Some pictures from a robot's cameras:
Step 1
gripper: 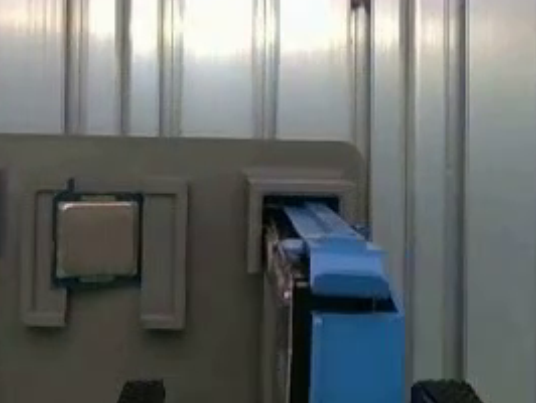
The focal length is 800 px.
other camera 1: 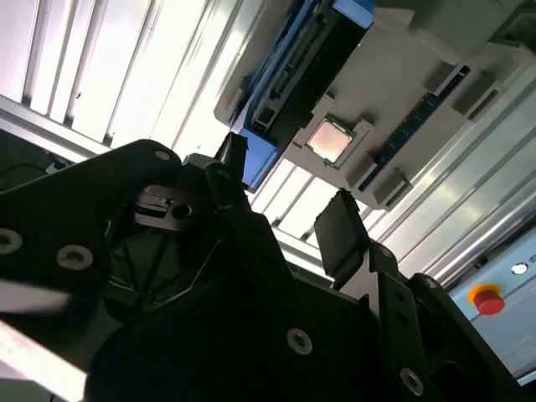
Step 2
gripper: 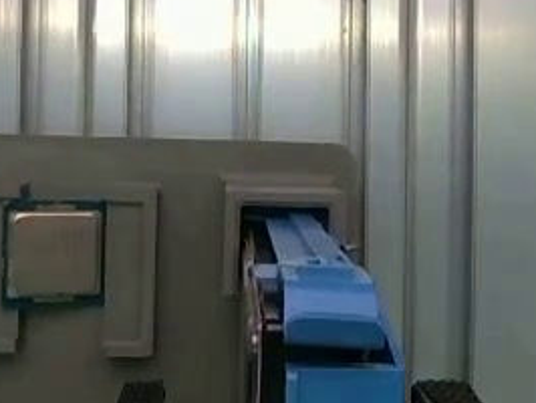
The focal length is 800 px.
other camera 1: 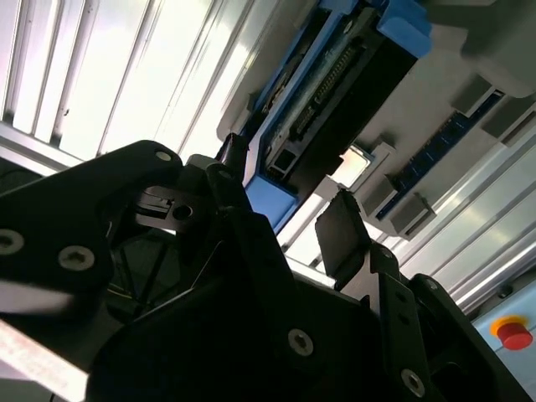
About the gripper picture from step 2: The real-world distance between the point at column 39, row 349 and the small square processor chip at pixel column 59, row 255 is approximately 3.7 centimetres.
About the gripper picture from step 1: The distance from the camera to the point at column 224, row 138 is 33.5 centimetres.
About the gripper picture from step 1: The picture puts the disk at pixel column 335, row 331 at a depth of 18.1 centimetres.
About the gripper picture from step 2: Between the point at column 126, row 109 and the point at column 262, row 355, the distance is 16.7 centimetres.
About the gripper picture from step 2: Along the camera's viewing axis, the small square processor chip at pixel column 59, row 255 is 27.9 centimetres out.
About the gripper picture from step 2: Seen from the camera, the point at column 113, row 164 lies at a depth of 28.6 centimetres.
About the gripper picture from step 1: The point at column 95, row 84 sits 33.1 centimetres from the camera.
